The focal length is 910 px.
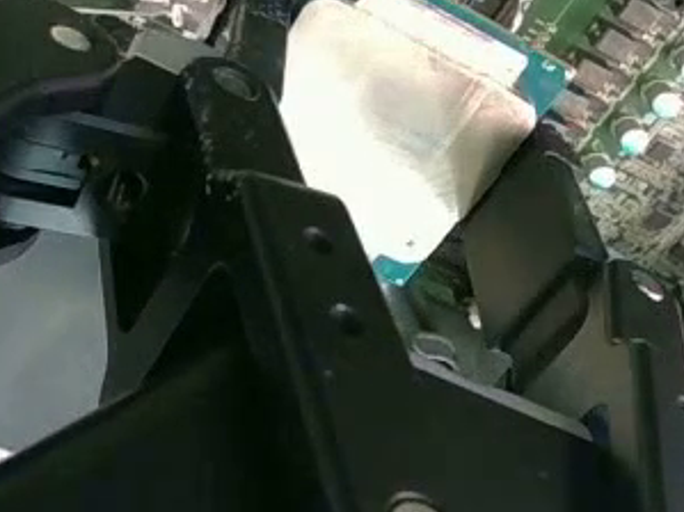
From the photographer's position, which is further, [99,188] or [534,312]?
[534,312]

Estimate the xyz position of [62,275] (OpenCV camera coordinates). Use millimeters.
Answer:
(-74, 5, 241)

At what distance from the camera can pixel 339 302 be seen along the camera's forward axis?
0.264 feet

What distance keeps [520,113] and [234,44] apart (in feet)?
0.156

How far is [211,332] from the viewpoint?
9.0cm

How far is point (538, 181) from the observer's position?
0.140 meters

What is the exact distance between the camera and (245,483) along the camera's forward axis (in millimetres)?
70

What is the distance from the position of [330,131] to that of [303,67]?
0.012 metres

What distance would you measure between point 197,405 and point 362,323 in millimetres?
16

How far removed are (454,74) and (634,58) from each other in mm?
130

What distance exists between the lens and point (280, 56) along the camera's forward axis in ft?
0.407

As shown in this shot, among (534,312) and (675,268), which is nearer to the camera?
(534,312)

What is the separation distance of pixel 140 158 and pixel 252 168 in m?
0.016

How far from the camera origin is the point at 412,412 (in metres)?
0.074

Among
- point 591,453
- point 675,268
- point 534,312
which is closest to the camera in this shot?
point 591,453

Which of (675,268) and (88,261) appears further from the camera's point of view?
(675,268)

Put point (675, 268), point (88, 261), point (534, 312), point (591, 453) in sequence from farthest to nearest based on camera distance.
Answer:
point (675, 268)
point (88, 261)
point (534, 312)
point (591, 453)

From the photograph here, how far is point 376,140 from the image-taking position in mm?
144

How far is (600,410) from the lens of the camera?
0.100 meters

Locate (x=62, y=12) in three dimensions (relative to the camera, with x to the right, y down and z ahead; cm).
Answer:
(-3.3, -2.8, 10.3)

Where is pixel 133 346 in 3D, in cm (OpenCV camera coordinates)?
(-2.3, 1.0, 10.1)

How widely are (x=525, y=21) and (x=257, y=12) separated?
0.423 ft

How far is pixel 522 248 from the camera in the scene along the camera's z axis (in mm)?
138
